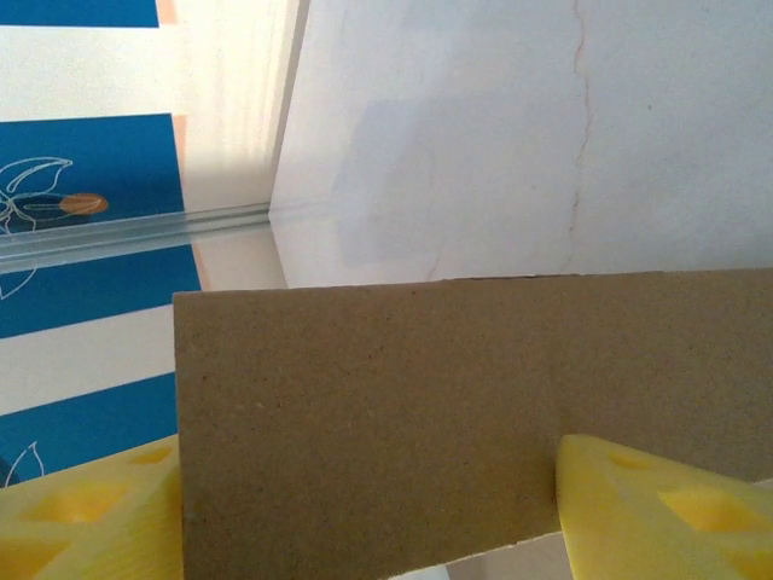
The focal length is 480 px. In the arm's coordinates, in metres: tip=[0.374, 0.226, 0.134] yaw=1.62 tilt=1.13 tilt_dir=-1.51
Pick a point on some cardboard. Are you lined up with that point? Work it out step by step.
Cardboard: at (371, 431)
Where the gripper would land if lowered vertically: (763, 325)
Error right in the image ≈ 0.003 m
Error up in the image ≈ 0.011 m (as if seen from straight overhead; perspective puts the point's pixel below the landing spot)
Image right, in the arm's axes = (cos(yaw), sin(yaw)) = (cos(1.62), sin(1.62)) = (-0.049, 0.999)
Image up, in the arm's axes = (-sin(yaw), cos(yaw)) = (-0.999, -0.049)
Move = error right × image right + error up × image up = 0.003 × (-0.049, 0.999) + 0.011 × (-0.999, -0.049) = (-0.011, 0.002) m
Goal = tip + move = (0.374, 0.226) + (-0.011, 0.002) = (0.363, 0.228) m
Length of the move = √((-0.011)² + 0.002²) = 0.011 m
Lined up (within 0.02 m)? 0.011 < 0.02, so yes
